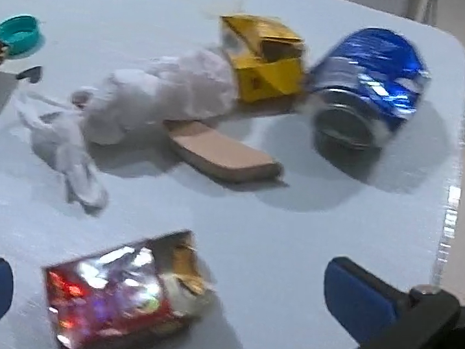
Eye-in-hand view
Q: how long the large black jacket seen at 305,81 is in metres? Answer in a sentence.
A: I can't spot any large black jacket.
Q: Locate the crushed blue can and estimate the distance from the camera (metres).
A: 367,88, 0.301 metres
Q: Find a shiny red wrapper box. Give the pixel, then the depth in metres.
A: 123,292, 0.246 metres
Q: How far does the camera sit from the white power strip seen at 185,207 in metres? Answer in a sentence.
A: This photo doesn't show any white power strip.
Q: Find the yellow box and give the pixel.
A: 262,55
